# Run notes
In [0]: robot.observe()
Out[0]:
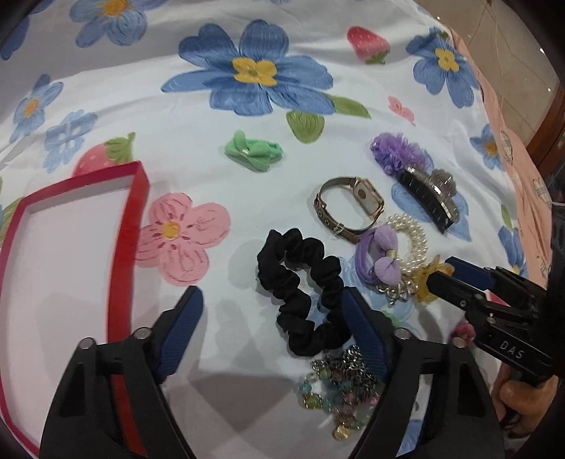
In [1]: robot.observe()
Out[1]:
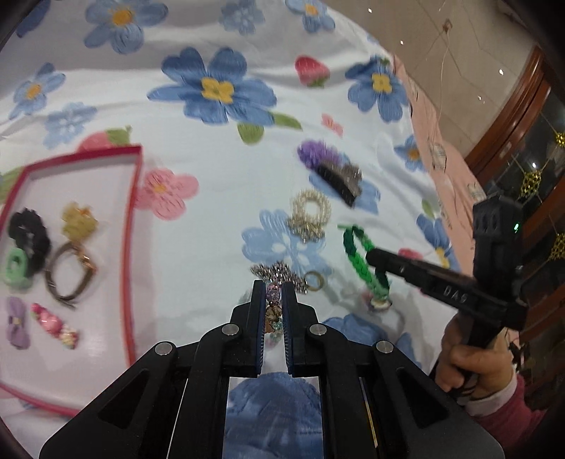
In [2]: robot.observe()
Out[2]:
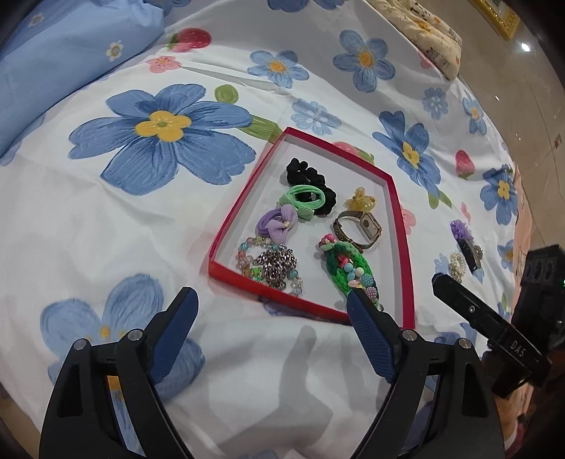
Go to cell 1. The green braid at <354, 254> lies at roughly 201 mm from the camera.
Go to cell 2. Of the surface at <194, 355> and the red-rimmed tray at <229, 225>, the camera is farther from the red-rimmed tray at <229, 225>.
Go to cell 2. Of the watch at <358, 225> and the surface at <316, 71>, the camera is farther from the surface at <316, 71>.
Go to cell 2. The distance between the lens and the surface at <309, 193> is 262 mm.
